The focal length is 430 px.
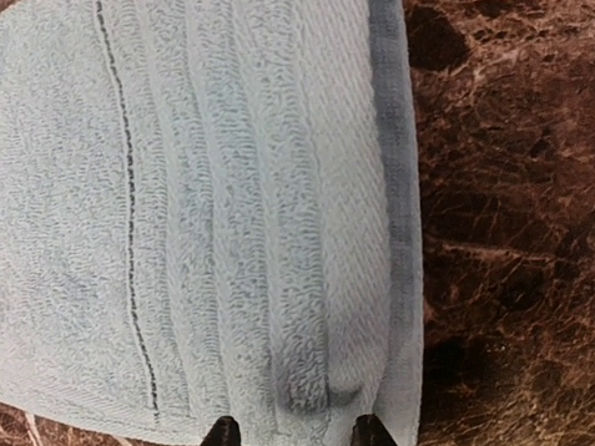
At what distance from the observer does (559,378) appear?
0.325 ft

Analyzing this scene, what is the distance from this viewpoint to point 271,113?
0.304 feet

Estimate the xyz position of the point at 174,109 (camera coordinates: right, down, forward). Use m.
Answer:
(-0.032, -0.029, 0.103)

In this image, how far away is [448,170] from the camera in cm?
9.9

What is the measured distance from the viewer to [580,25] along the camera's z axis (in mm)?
84

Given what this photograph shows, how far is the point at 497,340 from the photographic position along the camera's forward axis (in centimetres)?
10.2

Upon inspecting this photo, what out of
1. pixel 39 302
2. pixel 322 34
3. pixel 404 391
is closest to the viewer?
pixel 322 34

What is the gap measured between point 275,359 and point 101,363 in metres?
0.065

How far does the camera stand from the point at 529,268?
97 mm

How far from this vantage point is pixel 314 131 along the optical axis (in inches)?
3.51

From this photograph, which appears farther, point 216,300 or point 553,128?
point 216,300

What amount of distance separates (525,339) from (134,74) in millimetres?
126

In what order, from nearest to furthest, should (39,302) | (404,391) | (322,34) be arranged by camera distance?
(322,34) → (404,391) → (39,302)

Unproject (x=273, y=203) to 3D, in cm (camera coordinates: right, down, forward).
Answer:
(-0.6, -0.5, 10.0)

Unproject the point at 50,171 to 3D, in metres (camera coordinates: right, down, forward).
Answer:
(-0.079, -0.016, 0.121)

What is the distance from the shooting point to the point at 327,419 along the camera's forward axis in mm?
105

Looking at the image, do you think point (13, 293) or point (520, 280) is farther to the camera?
point (13, 293)

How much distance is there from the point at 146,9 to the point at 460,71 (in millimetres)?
80

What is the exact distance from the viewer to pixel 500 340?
10.2 cm

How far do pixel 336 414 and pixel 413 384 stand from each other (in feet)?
0.071

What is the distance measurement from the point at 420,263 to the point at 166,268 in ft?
0.223

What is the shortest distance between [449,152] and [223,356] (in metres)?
0.080

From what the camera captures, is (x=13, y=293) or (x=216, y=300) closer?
(x=216, y=300)
